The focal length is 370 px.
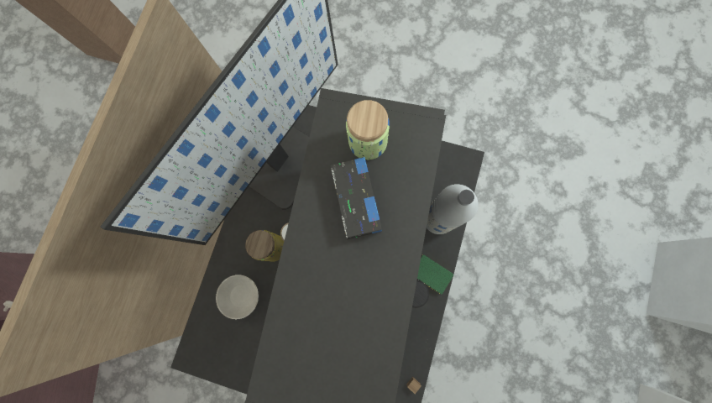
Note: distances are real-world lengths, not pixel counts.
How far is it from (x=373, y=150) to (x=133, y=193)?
37.6 centimetres

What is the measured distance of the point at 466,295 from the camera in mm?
1654

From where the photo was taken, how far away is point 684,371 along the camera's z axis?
1.562 meters

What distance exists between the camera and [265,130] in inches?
33.23

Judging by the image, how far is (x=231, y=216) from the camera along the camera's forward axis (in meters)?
1.071

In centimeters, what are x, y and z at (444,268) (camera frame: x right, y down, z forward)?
(23.6, 17.8, 99.7)

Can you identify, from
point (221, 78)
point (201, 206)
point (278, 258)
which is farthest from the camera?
point (278, 258)

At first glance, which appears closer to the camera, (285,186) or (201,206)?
(201,206)

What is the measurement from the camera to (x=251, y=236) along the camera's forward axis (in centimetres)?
91.9

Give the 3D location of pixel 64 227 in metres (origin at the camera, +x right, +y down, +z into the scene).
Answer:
(-0.554, 0.049, 0.712)

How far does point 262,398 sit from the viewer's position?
0.552m

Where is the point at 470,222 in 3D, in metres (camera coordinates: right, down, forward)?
(0.523, 0.094, 1.712)

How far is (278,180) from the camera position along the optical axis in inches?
42.30

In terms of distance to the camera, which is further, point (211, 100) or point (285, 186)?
point (285, 186)

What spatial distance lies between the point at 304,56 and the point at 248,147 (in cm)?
23.0

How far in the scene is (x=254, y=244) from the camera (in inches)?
36.00

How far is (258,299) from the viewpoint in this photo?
3.256ft

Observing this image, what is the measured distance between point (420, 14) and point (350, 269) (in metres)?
1.736

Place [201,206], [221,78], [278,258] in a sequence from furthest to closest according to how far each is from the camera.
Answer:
[278,258], [201,206], [221,78]

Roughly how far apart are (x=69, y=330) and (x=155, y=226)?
356 millimetres

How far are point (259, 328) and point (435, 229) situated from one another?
0.542 m

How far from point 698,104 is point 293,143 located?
6.368 ft

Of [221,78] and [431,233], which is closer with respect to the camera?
[221,78]
